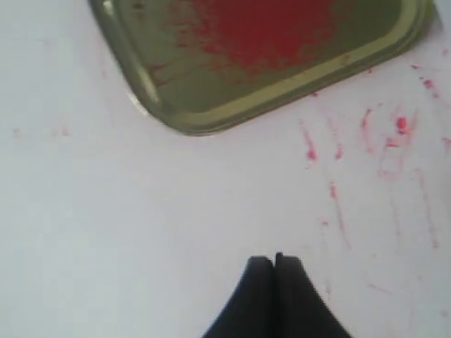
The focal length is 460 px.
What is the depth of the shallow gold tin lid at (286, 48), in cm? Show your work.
Real size ≈ 12.2 cm
Edges: (112, 48), (405, 48)
Size in pixels = 405 − 112 = 293 px
Distance = focal length × real size / size in pixels = 460 × 12.2 / 293 = 19.2 cm
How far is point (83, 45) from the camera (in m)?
0.187
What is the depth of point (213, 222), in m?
0.192
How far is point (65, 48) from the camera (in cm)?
18.7
